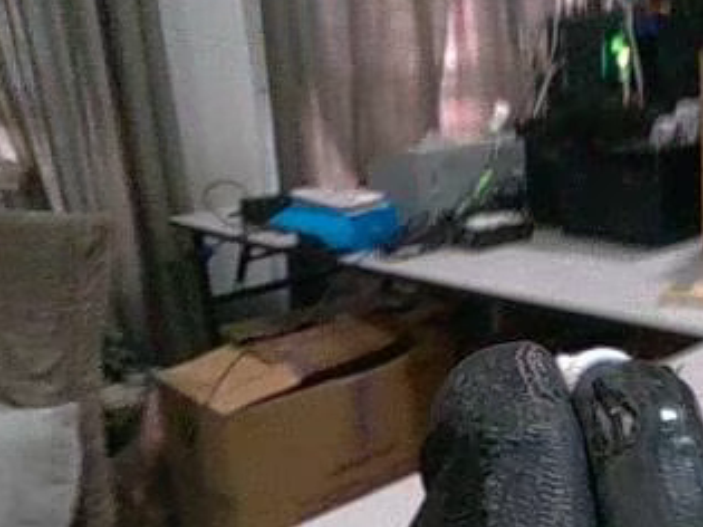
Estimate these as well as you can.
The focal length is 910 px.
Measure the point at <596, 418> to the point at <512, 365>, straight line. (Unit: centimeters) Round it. 1 centimeter
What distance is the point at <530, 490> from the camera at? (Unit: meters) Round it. 0.07 meters
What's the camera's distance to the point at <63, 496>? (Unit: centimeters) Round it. 118 centimeters
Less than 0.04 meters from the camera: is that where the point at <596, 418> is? no
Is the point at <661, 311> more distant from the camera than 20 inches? yes
